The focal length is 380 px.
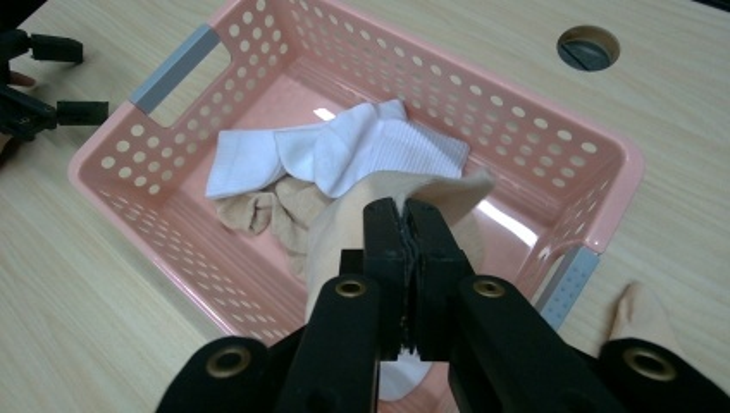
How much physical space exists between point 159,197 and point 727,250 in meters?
0.42

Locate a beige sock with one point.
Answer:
[345, 233]

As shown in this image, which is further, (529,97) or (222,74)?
(222,74)

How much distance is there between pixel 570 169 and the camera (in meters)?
0.24

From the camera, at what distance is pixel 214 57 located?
1.231ft

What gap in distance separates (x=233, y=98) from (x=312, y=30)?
8.8cm

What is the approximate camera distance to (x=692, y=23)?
31.0cm

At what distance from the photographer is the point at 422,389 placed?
0.24 metres

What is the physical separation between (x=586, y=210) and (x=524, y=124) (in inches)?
2.52

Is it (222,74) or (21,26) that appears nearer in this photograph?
(222,74)

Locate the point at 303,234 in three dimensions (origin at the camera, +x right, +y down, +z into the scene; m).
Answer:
(-0.045, 0.021, 0.277)

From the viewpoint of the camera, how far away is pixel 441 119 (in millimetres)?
289

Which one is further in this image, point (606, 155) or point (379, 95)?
point (379, 95)

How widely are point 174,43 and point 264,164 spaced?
0.689 ft

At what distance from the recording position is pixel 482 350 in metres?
0.06

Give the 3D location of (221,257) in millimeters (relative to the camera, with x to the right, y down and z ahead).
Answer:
(-112, 40, 294)

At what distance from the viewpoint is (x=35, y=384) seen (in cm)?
28.5

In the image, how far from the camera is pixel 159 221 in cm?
28.3
